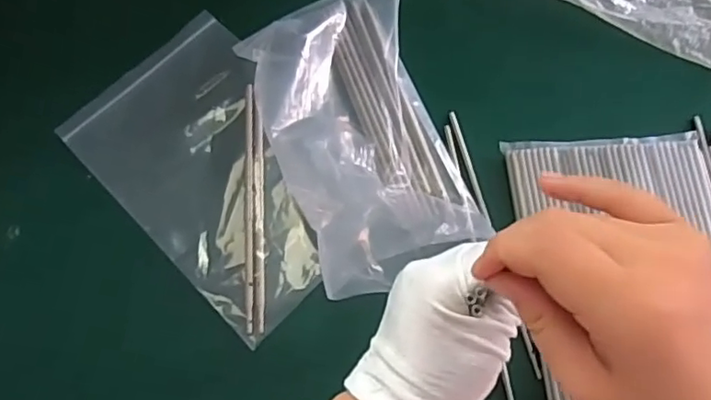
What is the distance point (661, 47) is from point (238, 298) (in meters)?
0.486

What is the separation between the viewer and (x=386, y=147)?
550mm

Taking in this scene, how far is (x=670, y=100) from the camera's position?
568mm

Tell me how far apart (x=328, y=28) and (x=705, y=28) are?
1.267 feet

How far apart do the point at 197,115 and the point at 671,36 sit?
0.488 m

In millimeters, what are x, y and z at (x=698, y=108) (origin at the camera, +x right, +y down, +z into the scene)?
(335, -90, 563)

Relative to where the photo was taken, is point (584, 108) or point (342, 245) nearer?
point (342, 245)

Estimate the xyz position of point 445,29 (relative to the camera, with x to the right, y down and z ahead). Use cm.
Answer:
(9.2, -17.6, 58.4)

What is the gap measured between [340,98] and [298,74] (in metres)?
0.055

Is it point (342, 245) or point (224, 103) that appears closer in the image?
point (342, 245)

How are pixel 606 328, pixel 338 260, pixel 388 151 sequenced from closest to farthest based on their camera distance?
pixel 606 328
pixel 338 260
pixel 388 151

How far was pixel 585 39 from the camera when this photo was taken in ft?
1.903

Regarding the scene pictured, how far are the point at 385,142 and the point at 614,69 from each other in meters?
0.244

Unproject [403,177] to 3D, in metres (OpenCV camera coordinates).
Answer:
(0.045, -0.023, 0.546)

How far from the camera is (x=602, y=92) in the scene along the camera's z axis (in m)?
0.569

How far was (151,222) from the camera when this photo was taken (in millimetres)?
554

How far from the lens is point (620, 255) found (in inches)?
8.21

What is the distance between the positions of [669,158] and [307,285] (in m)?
0.356

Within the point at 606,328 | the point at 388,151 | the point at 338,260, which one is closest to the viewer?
the point at 606,328

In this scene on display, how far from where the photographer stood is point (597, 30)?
1.917 ft

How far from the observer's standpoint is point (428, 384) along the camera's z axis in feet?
0.938

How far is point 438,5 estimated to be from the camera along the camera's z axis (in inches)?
23.35

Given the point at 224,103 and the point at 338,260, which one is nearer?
the point at 338,260
